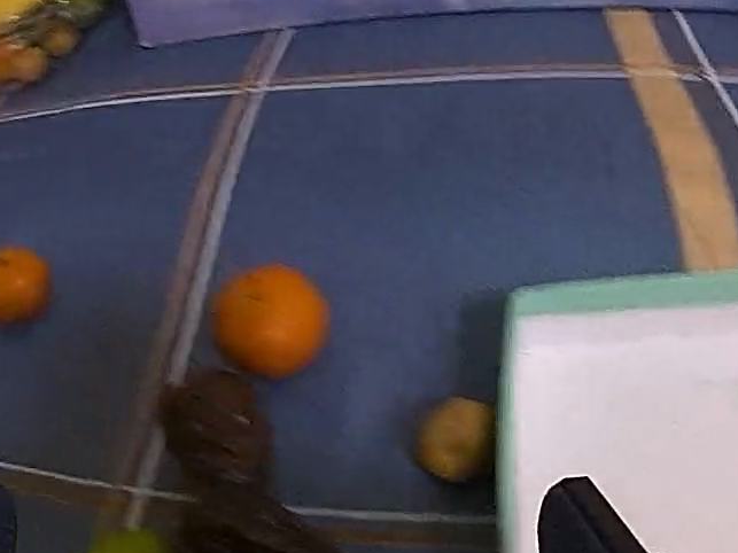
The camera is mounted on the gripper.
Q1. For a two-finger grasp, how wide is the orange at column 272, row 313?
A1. That'd be about 40 mm.

